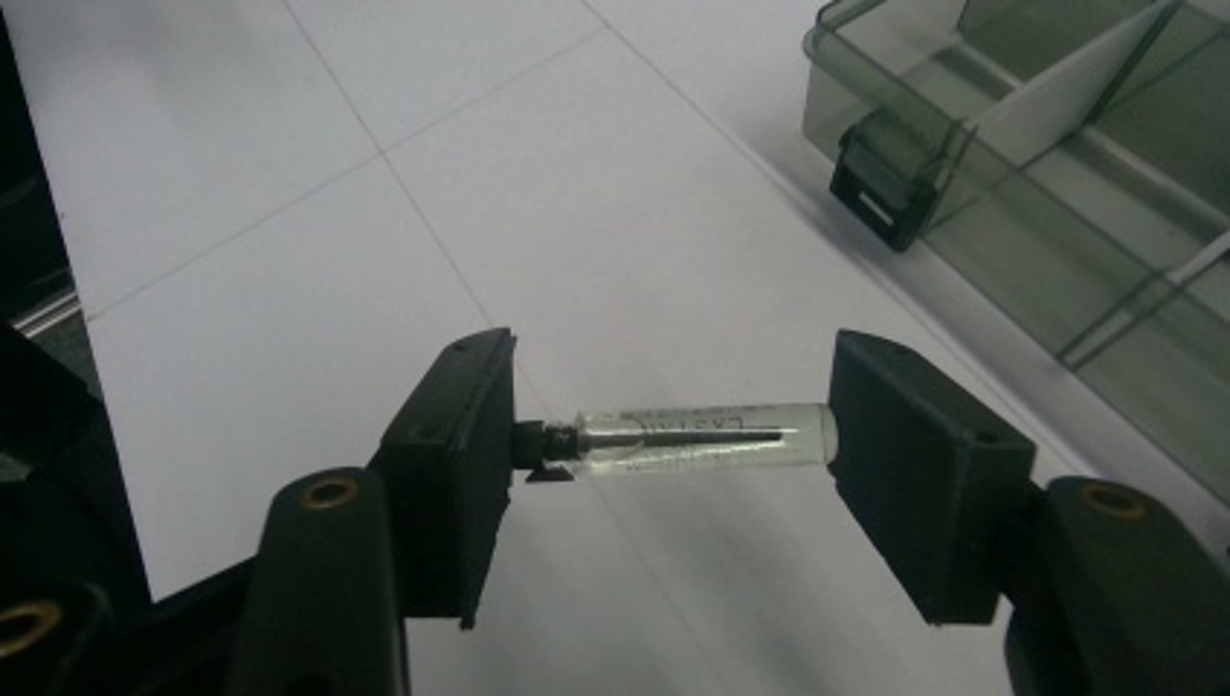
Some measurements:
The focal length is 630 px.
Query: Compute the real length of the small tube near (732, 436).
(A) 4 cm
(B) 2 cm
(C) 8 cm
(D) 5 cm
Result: A
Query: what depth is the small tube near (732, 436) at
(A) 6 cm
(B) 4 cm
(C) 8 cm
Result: C
